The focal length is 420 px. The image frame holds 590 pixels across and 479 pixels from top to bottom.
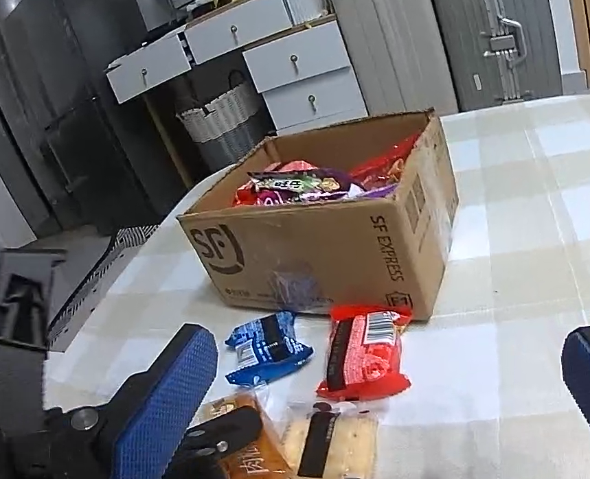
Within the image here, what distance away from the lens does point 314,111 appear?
1400mm

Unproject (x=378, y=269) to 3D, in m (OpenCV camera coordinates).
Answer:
(0.056, 0.020, 0.279)

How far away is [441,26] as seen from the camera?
3.663ft

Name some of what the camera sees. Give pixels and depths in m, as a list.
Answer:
- blue packet (267,346): 0.302 m
- red packet (367,350): 0.260 m
- pale cracker packet (332,460): 0.215 m
- open cardboard box (329,240): 0.283 m
- orange bread packet (253,460): 0.200 m

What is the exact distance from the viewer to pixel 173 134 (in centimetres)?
173.4

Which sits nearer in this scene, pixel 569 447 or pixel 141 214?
pixel 569 447

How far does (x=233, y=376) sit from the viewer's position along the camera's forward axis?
30.5cm

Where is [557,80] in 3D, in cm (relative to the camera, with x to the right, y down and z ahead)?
(80.2, -50.1, 106.3)

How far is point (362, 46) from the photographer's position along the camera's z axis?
1205mm

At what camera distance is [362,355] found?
10.17 inches

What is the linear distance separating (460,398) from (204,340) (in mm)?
188

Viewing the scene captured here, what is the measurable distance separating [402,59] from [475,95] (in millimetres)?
261

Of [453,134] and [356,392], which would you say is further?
[453,134]

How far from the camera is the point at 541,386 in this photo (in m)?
0.21

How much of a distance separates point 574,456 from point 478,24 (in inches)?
48.02

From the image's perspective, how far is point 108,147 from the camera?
1695mm

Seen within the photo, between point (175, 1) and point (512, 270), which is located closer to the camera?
point (512, 270)

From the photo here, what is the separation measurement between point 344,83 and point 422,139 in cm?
111.1
